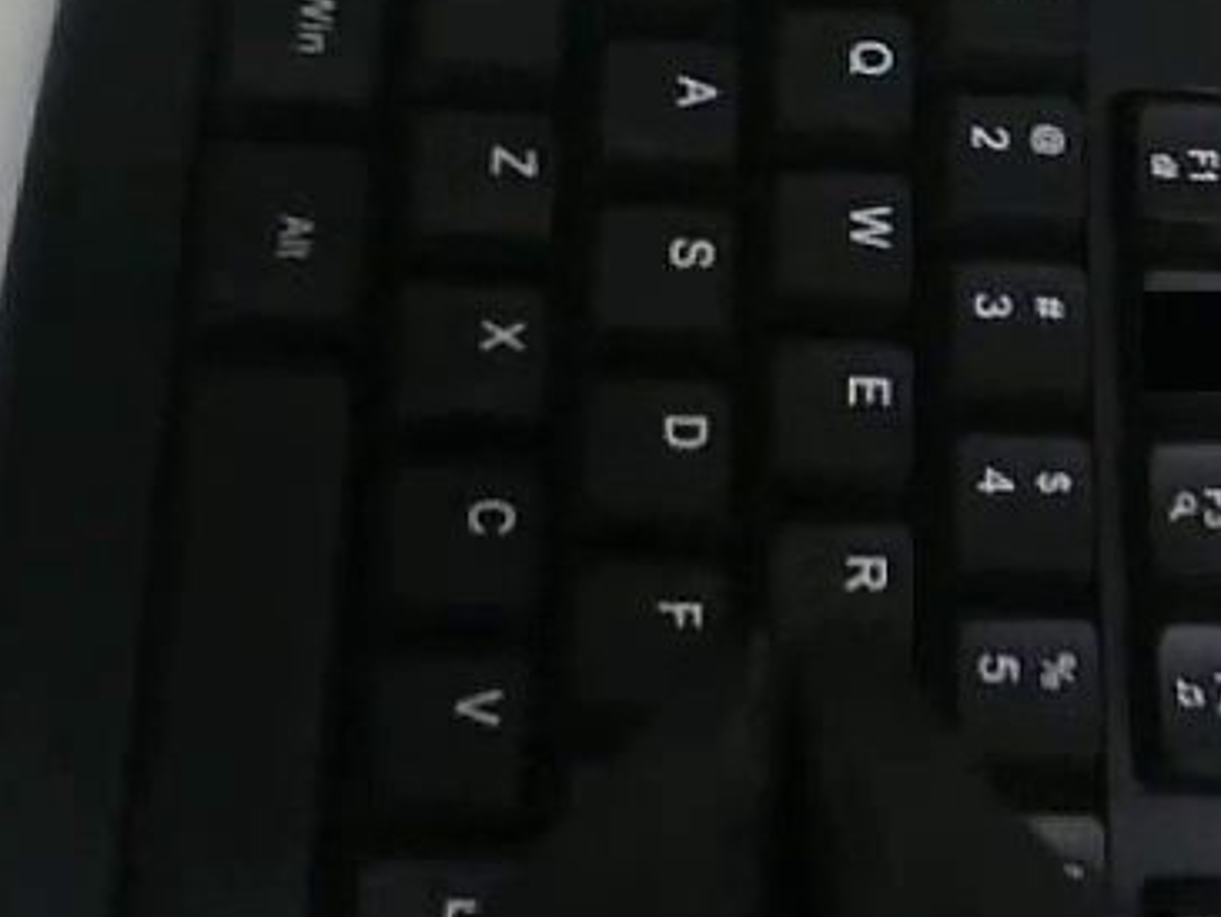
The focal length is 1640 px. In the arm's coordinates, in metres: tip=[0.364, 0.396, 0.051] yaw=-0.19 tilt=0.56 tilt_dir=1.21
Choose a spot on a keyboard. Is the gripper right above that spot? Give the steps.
Keyboard: at (647, 199)
Spot straight below the gripper: (729, 793)
Offset right in the picture: about -0.010 m
Offset up in the picture: about 0.060 m
Picture right, in the arm's axes = (cos(yaw), sin(yaw)) = (cos(-0.19), sin(-0.19)) = (0.982, -0.189)
Picture up, in the arm's axes = (-sin(yaw), cos(yaw)) = (0.189, 0.982)
Move = offset right * picture right + offset up * picture up = -0.010 * (0.982, -0.189) + 0.060 * (0.189, 0.982) = (0.002, 0.061) m
Goal = tip + move = (0.364, 0.396) + (0.002, 0.061) = (0.366, 0.457) m
Distance to move = sqrt(0.002^2 + 0.061^2) = 0.061 m
Lined up (within 0.02 m)? 0.061 >= 0.02, so no
